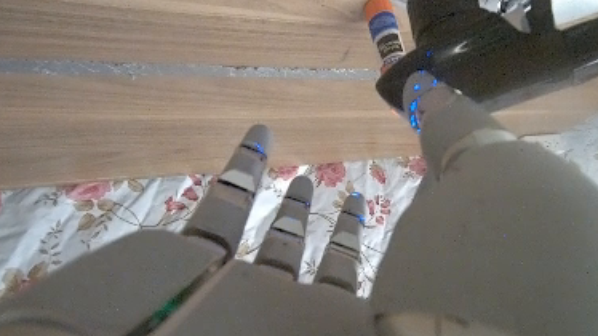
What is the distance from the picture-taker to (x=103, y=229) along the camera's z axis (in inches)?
22.75

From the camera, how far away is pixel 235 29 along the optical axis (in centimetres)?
35.8

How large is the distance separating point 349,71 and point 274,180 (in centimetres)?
27.5

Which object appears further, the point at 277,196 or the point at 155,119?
the point at 277,196

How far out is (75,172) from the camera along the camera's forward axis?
549 millimetres

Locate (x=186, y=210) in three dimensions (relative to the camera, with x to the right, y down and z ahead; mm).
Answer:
(-169, 65, 609)

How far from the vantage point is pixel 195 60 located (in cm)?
38.6

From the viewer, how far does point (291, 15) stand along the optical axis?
350mm

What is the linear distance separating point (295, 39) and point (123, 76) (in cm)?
16.5

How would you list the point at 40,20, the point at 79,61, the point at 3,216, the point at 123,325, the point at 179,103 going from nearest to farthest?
the point at 123,325
the point at 40,20
the point at 79,61
the point at 179,103
the point at 3,216

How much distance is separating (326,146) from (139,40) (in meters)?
0.330

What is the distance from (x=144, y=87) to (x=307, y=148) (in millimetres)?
266

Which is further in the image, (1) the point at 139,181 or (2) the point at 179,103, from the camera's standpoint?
(1) the point at 139,181

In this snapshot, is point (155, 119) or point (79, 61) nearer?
point (79, 61)

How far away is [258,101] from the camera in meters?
0.468

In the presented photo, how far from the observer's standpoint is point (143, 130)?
1.589 feet

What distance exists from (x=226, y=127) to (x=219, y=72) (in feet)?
0.359

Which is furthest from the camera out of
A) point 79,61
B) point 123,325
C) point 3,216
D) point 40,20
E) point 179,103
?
point 3,216

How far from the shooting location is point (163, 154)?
0.548m

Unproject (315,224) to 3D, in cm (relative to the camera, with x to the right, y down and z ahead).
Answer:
(3.3, 9.4, 63.5)

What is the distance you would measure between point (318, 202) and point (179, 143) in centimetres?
24.7

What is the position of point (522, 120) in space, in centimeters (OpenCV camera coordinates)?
(46.8, -9.4, 68.3)

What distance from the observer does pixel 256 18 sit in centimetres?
34.8
